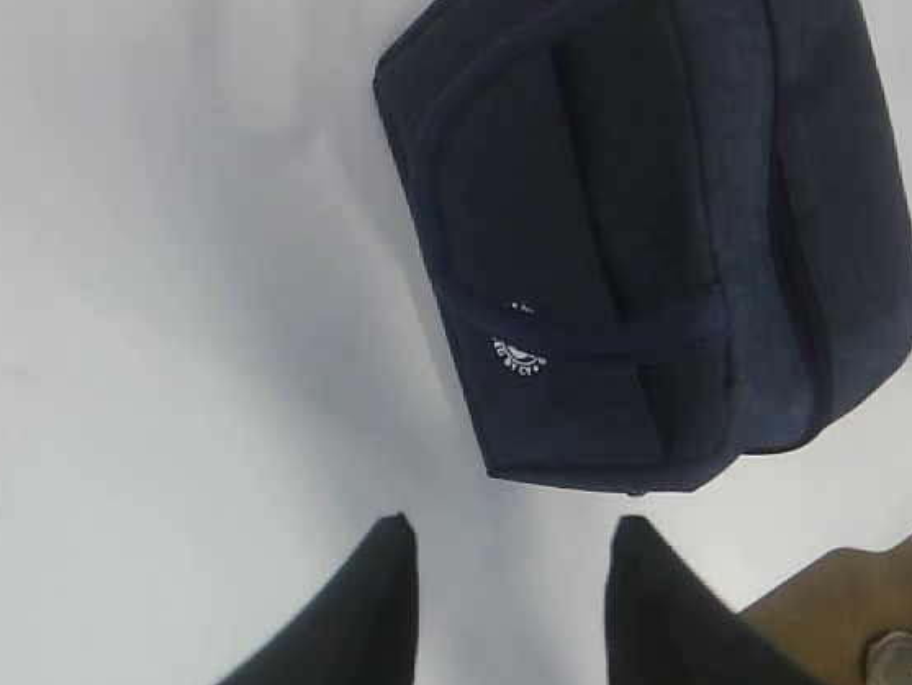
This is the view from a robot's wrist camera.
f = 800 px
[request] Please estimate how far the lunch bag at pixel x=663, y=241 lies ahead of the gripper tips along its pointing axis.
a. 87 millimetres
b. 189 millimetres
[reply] b. 189 millimetres
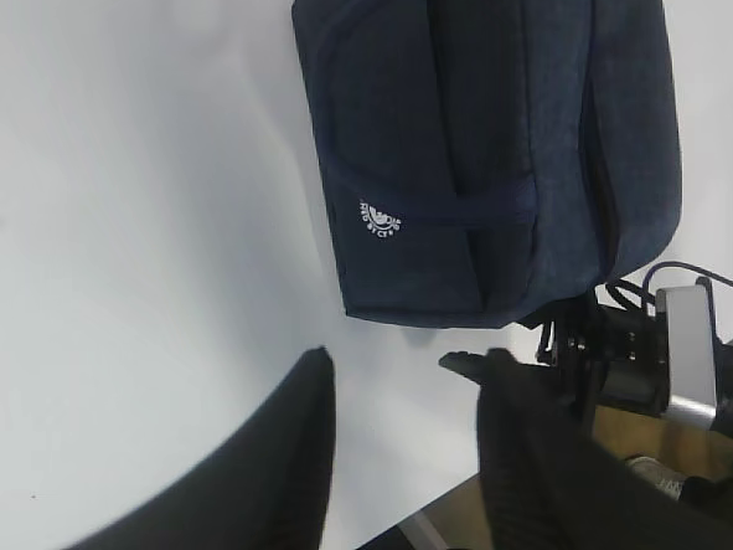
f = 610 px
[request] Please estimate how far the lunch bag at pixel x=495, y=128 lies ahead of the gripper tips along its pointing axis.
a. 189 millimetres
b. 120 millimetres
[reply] a. 189 millimetres
